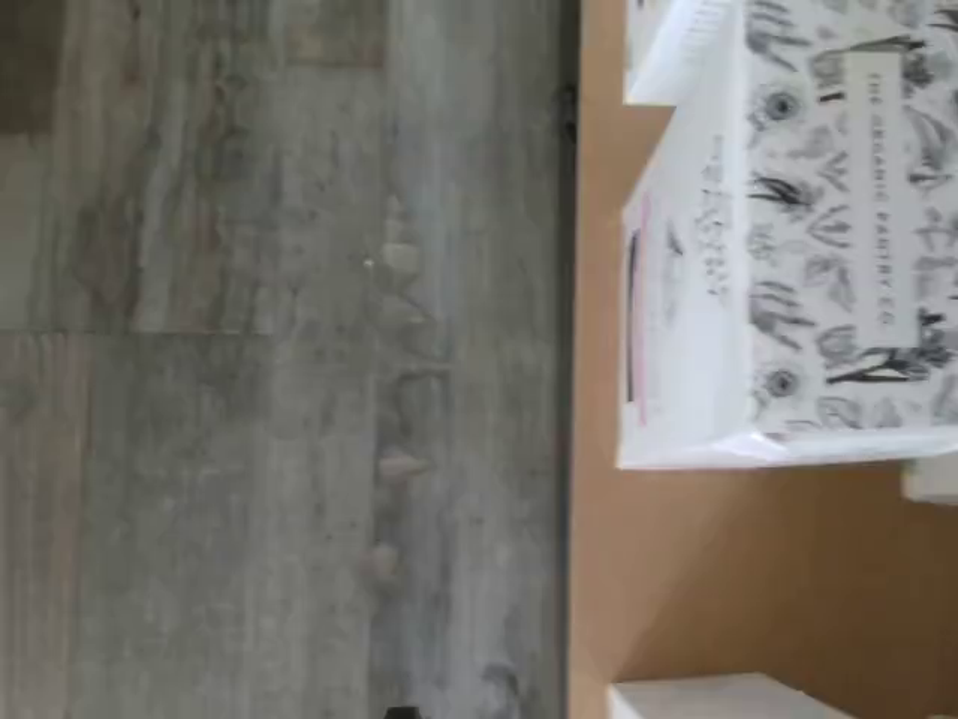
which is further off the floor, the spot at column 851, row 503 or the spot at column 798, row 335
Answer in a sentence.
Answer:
The spot at column 798, row 335 is higher.
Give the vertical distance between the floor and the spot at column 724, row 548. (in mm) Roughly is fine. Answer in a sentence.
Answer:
Its height is 71 millimetres.
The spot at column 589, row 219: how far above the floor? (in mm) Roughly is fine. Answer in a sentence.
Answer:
It's 69 millimetres up.
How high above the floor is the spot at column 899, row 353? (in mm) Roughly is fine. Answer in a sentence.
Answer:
It's 259 millimetres up.
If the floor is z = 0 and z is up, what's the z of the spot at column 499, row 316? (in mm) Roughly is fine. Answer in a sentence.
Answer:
Its height is 0 millimetres.
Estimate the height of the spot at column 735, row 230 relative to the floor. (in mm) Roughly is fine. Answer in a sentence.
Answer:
It's 247 millimetres up.
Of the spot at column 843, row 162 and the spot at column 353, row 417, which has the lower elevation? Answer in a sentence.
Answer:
It's the spot at column 353, row 417.
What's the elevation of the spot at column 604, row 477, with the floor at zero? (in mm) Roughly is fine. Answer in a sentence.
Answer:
Its height is 69 millimetres.
